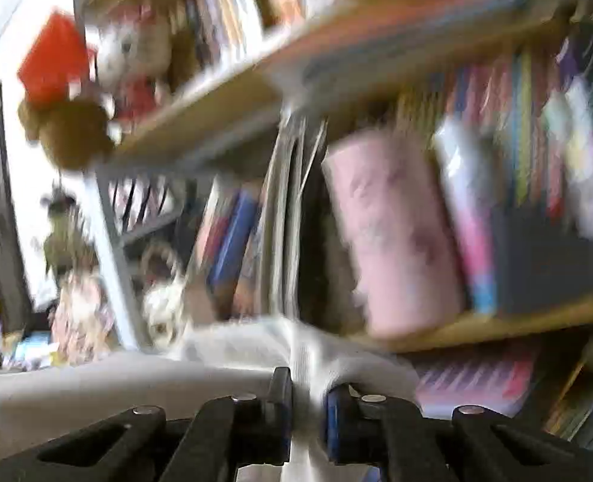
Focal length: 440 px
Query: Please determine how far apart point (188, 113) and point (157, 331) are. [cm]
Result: About 28.6 cm
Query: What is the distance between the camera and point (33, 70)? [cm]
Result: About 54.7 cm
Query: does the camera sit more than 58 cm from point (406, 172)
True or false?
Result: False
